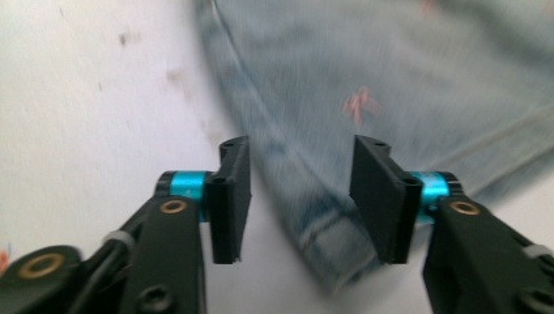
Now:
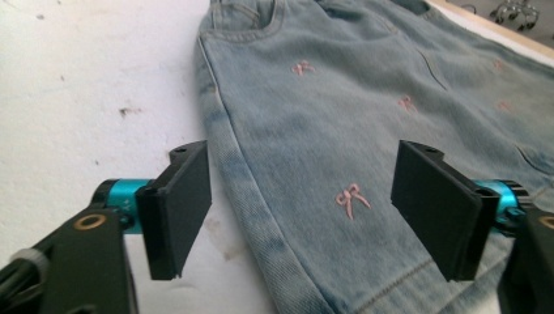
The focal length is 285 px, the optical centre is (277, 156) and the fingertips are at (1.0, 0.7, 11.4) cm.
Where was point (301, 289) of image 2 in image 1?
[302, 187]
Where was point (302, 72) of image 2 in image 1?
out of view
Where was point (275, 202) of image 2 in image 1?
[276, 107]
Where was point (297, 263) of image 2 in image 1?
[299, 164]
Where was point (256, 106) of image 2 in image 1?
[257, 18]
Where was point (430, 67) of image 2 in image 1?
out of view
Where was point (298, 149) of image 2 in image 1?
[301, 57]
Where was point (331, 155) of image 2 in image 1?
[337, 59]
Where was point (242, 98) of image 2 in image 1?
[241, 12]
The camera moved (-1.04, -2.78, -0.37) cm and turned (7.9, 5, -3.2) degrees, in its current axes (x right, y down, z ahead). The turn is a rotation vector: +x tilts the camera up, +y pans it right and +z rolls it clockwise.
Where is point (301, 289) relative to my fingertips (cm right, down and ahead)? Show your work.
In image 1: (302, 187)
Lens distortion: small
Without the rotation = (302, 187) rotated by (-7.9, -5, 3.2) degrees = (274, 228)
Disparity in y = 228 - 289 = -61 px
Pixels from centre = 228 - 156 = 72 px
Depth = (focal length * move down - pixels from centre * move ahead) / disparity = (285 * (-2.78) - 72 * (-0.37)) / (-61) = (-792.3 - (-26.64)) / (-61) = -765.66 / (-61) = 12.6 cm
Right of the camera = (x - centre x) * depth / focal length = (301 - 277) * 12.6 / 285 = 1.1 cm
Down from the camera = (y - centre y) * depth / focal length = (289 - 156) * 12.6 / 285 = 5.9 cm
From the fingertips = (right, down, depth) - fingertips = (1.1, 5.9, 12.6) - (1.0, 0.7, 11.4) = (0.1, 5.2, 1.2) cm
Would closing now pinch that exact spot? no
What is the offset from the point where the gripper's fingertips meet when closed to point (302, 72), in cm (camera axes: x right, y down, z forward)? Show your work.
In image 1: out of view, so can't triangulate
Depth: about 21.1 cm
Right of the camera = (x - centre x) * depth / focal length = (302 - 277) * 21.1 / 285 = 1.9 cm
Down from the camera = (y - centre y) * depth / focal length = (72 - 156) * 21.1 / 285 = -6.2 cm
From the fingertips = (right, down, depth) - fingertips = (1.9, -6.2, 21.1) - (1.0, 0.7, 11.4) = (0.9, -6.9, 9.7) cm
Would closing now pinch that exact spot? no
